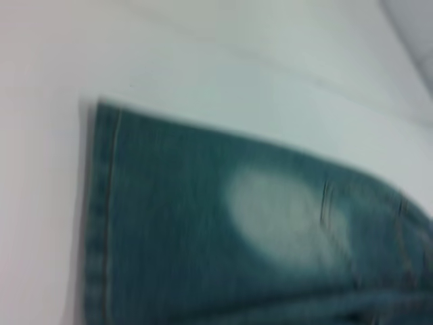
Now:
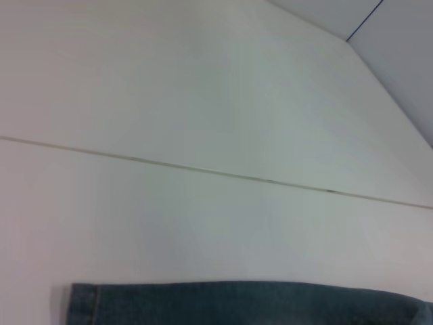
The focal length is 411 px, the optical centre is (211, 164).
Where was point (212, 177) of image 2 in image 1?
[213, 45]
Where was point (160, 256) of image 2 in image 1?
[169, 97]
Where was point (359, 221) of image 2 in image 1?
[340, 108]
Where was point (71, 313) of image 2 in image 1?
[97, 121]
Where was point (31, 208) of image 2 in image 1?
[56, 34]
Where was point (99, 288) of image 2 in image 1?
[119, 108]
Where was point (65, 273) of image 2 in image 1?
[90, 91]
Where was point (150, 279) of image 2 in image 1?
[161, 112]
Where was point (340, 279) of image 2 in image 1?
[319, 147]
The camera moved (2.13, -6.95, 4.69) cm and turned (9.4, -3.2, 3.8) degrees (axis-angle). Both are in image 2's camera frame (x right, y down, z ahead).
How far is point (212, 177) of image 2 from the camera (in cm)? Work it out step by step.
In image 1: (213, 45)
Lens distortion: small
Without the rotation = (213, 45) rotated by (-9.4, 3.2, -3.8) degrees = (230, 115)
Disparity in y = 115 - 177 = -62 px
Pixels from centre = 115 - 164 = -49 px
Depth = (focal length · move down - pixels from centre · move ahead) / disparity = (411 · (-6.95) - (-49) · 4.69) / (-62) = (-2856.45 - (-229.81)) / (-62) = -2626.64 / (-62) = 42.4 cm
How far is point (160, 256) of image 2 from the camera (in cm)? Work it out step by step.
In image 1: (169, 97)
Lens distortion: small
Without the rotation = (169, 97) rotated by (-9.4, 3.2, -3.8) degrees = (190, 167)
Disparity in y = 167 - 256 = -89 px
Pixels from centre = 167 - 164 = 3 px
Depth = (focal length · move down - pixels from centre · move ahead) / disparity = (411 · (-6.95) - 3 · 4.69) / (-89) = (-2856.45 - 14.07) / (-89) = -2870.52 / (-89) = 32.3 cm
